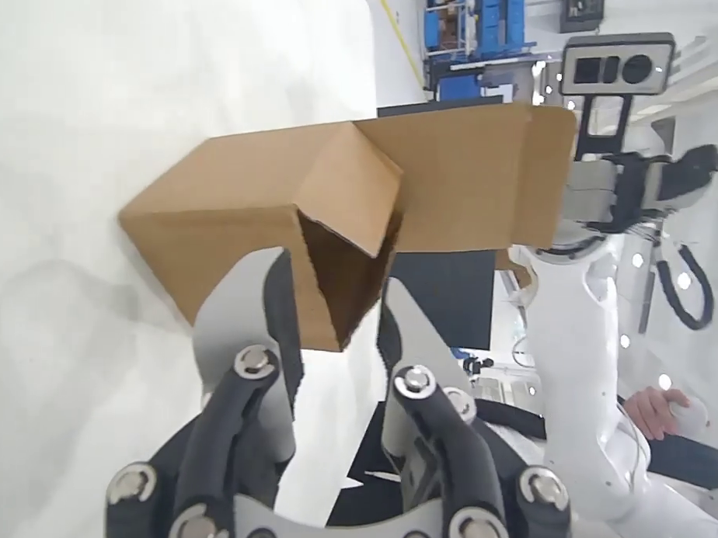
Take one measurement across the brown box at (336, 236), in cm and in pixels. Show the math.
Physical size ≈ 19.7 cm
Edge pixels: (143, 259), (559, 210)
Size in pixels = √((559 − 143)² + (259 − 210)²) = 419 px
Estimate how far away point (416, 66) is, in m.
5.343
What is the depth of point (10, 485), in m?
0.110
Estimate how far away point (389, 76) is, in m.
3.829
